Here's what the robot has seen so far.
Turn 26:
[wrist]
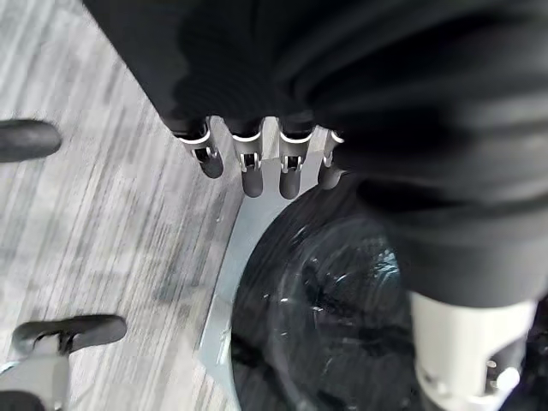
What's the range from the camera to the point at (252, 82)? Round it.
7 cm
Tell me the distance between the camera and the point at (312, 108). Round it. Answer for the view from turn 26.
7 cm
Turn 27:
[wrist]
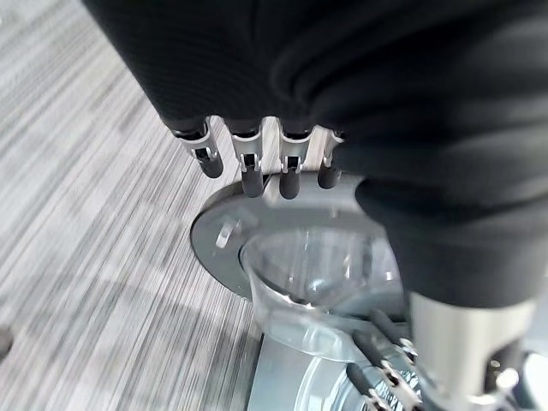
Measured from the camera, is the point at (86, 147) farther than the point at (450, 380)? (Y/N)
Y
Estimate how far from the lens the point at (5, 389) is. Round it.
41 cm
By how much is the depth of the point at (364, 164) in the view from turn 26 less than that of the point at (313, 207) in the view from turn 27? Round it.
14 cm
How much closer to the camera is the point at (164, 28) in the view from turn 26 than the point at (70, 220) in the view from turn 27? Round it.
46 cm
